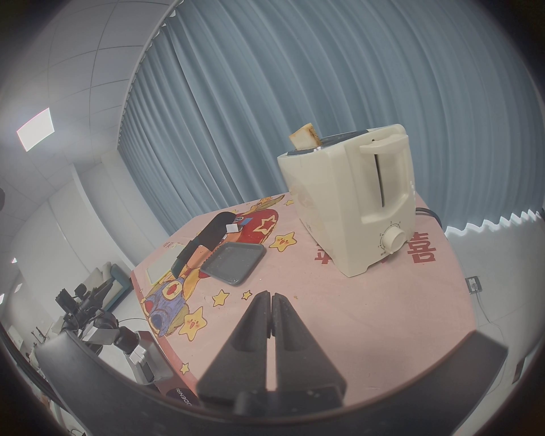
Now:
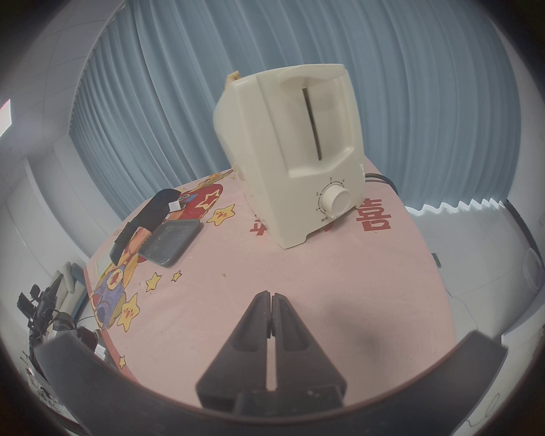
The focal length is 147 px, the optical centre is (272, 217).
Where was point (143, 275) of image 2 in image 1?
[207, 290]
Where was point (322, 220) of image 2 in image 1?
[381, 254]
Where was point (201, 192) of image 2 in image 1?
[256, 216]
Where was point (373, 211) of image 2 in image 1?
[421, 244]
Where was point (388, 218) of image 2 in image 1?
[433, 251]
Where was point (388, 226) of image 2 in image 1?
[433, 259]
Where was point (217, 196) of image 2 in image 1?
[274, 222]
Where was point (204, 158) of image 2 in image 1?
[250, 180]
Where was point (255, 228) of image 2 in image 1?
[319, 257]
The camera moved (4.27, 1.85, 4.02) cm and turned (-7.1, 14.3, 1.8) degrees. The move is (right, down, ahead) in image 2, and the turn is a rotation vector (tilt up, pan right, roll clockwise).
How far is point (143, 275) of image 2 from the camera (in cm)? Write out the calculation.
In image 1: (207, 290)
Lens distortion: too large to triangulate
Depth: about 20.6 cm
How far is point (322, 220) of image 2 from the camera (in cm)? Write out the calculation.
In image 1: (381, 254)
Lens distortion: too large to triangulate
Depth: about 15.2 cm
